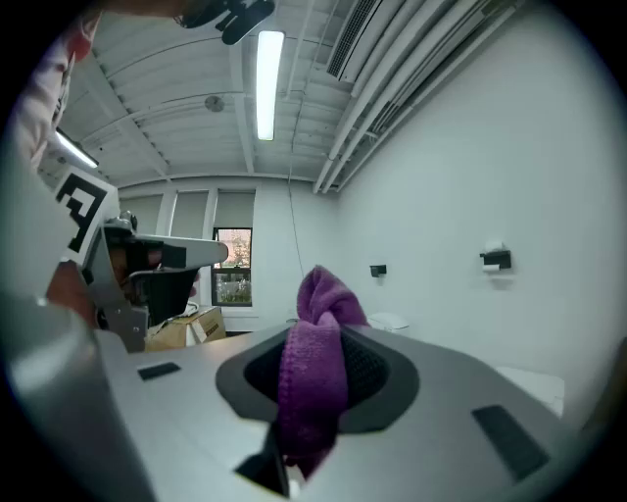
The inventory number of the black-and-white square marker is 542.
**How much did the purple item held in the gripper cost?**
Can't tell from the photo

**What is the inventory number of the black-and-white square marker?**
542

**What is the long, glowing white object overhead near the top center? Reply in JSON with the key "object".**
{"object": "ceiling light"}

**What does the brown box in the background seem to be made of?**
Cardboard

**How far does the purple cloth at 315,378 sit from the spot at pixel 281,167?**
287 cm

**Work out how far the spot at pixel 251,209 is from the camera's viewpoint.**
253 cm

